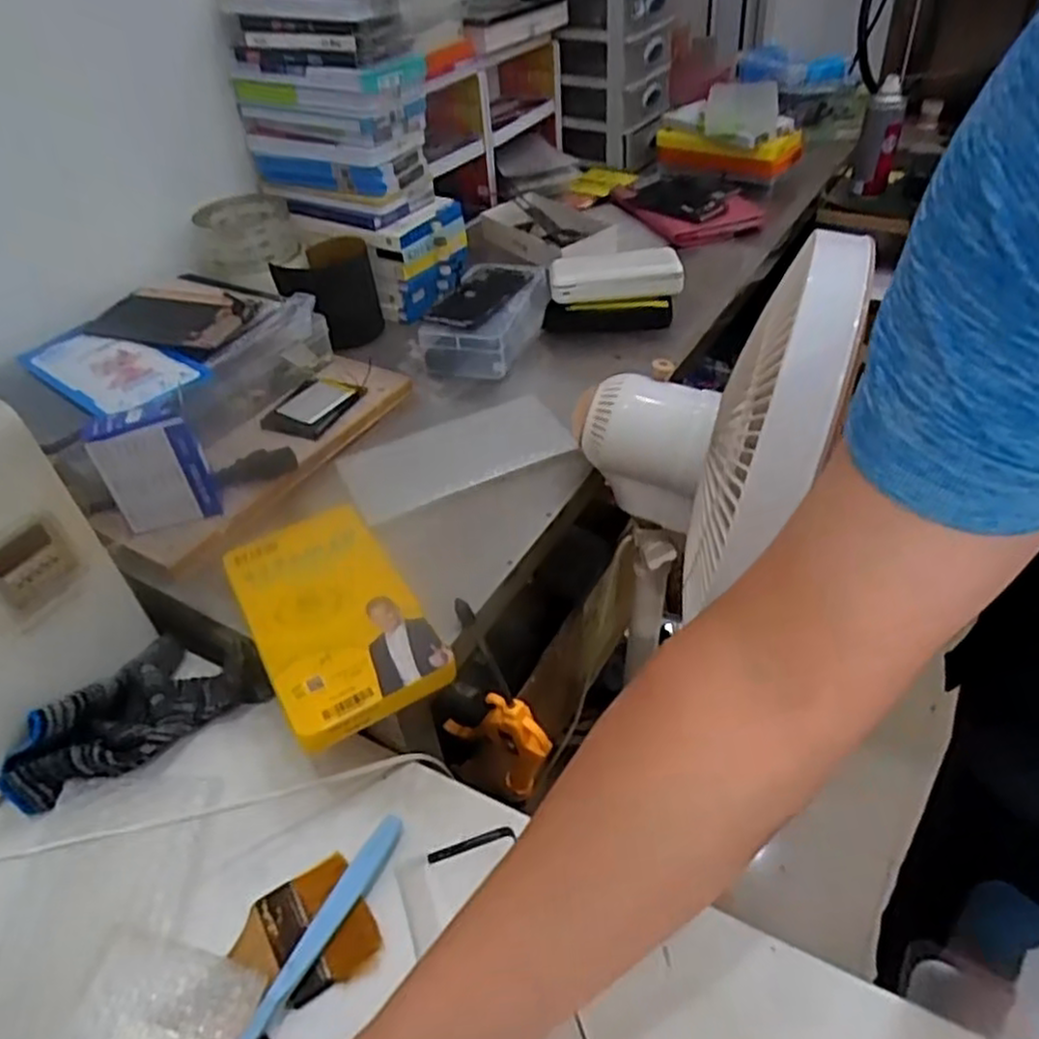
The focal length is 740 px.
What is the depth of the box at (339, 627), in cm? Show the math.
Edge pixels: (287, 525), (384, 718)
Physical span ~ 14.9 cm
Span in pixels = sqrt((384 - 287)**2 + (718 - 525)**2) = 216 px
Depth = focal length * physical span / span in pixels = 740 * 14.9 / 216 = 51.0 cm
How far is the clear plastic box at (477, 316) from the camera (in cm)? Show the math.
Edge pixels: (533, 266), (441, 378)
Physical span ~ 15.5 cm
Span in pixels = sqrt((533 - 441)**2 + (378 - 266)**2) = 145 px
Depth = focal length * physical span / span in pixels = 740 * 15.5 / 145 = 79.1 cm
